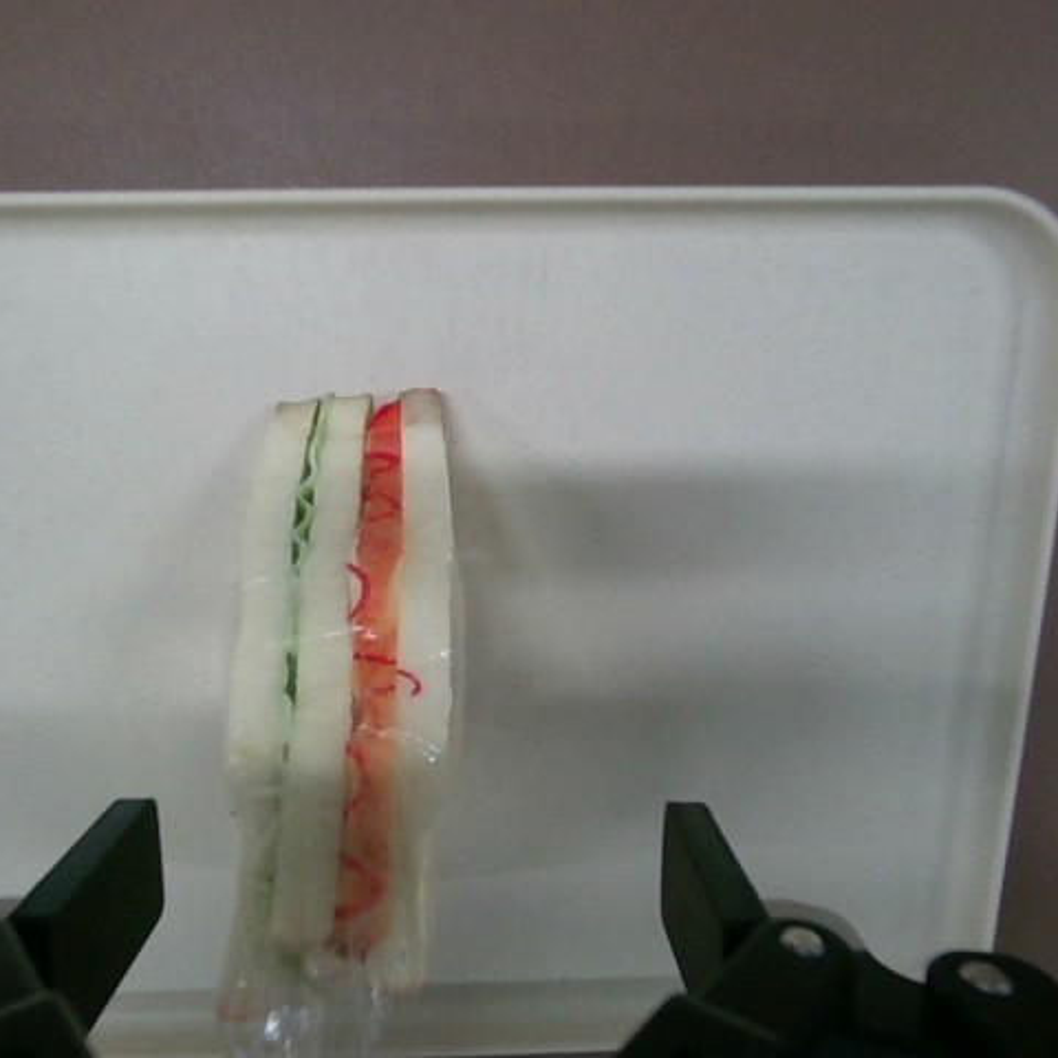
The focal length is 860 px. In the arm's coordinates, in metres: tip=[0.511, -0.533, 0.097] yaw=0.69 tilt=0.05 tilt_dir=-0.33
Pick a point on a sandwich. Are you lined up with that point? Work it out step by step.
Sandwich: pixel (340, 706)
Going straight down, the gripper lands at: (421, 785)
Gap right in the image ≈ -0.016 m
Gap up in the image ≈ 0.016 m
Image right, in the arm's axes = (cos(yaw), sin(yaw)) = (cos(0.69), sin(0.69)) = (0.771, 0.637)
Image up, in the arm's axes = (-sin(yaw), cos(yaw)) = (-0.637, 0.771)
Move = gap right × image right + gap up × image up = -0.016 × (0.771, 0.637) + 0.016 × (-0.637, 0.771) = (-0.023, 0.002) m
Target = tip + move = (0.511, -0.533) + (-0.023, 0.002) = (0.488, -0.531) m
Distance to move = √((-0.023)² + 0.002²) = 0.023 m
Lined up (within 0.02 m)? 0.023 ≥ 0.02, so no
